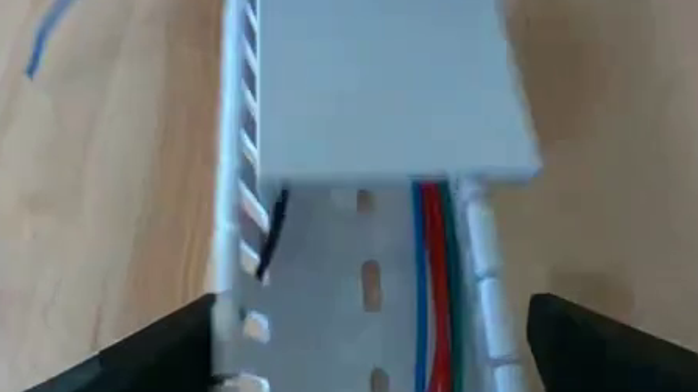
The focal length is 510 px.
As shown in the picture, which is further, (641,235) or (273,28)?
(641,235)

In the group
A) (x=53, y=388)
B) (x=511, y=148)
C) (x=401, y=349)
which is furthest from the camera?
(x=401, y=349)

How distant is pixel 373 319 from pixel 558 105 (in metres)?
0.096

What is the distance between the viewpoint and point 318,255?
6.20 inches

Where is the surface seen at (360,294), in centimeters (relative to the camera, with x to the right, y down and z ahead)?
(0.3, 3.0, 15.3)

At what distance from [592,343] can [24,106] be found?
8.43 inches

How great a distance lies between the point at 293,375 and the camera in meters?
0.143

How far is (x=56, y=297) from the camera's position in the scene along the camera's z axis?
0.166m

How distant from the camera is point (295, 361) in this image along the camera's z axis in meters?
0.145

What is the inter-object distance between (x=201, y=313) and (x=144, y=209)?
0.318ft

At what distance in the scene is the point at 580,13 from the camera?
18.7 cm

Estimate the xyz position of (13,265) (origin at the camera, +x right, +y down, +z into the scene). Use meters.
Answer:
(-0.118, 0.024, 0.172)

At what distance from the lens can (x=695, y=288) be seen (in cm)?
14.7

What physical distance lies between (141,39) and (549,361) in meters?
0.190

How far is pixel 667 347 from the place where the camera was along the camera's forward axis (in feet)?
0.257

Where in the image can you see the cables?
(433, 329)

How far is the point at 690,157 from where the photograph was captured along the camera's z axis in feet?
0.533
